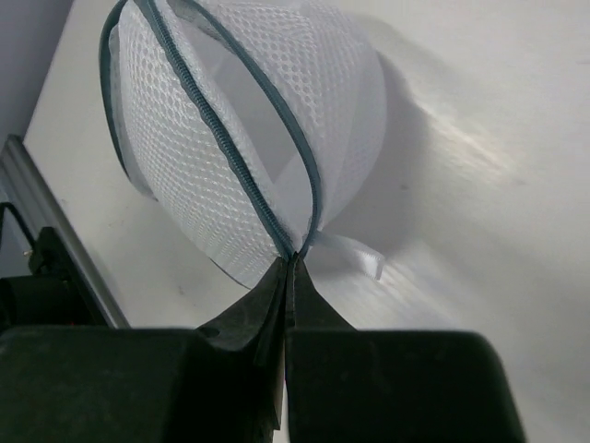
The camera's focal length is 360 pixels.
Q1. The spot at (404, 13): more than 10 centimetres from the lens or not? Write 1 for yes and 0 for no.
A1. 1

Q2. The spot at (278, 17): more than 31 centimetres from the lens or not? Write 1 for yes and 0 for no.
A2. 0

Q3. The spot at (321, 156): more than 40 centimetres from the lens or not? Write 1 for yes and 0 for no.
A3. 0

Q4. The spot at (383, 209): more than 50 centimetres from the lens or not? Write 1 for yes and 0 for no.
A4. 0

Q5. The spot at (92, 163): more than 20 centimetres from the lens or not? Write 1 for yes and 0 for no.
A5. 1

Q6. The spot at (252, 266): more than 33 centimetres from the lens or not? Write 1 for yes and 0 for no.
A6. 0

